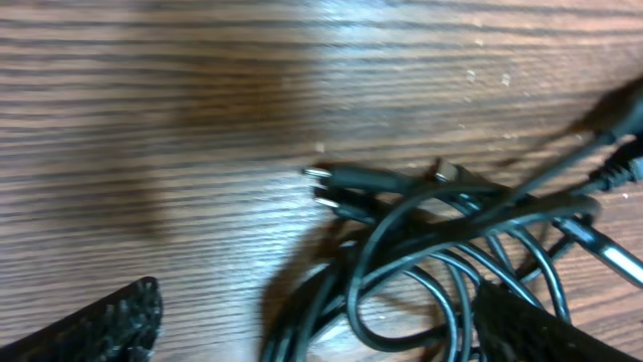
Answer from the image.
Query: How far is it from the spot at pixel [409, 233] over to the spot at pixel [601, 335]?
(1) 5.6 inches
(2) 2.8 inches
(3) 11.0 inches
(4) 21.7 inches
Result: 1
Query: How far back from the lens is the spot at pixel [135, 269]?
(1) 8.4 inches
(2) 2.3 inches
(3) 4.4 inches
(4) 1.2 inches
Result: 3
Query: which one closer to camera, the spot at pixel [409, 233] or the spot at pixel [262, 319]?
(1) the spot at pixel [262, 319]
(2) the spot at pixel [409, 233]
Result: 2
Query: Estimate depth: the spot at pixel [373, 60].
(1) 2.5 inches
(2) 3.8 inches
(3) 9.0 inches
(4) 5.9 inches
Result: 2
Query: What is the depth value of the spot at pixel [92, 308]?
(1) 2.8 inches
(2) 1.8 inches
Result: 1
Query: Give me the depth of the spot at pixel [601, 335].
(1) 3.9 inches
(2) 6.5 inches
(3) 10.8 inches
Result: 2
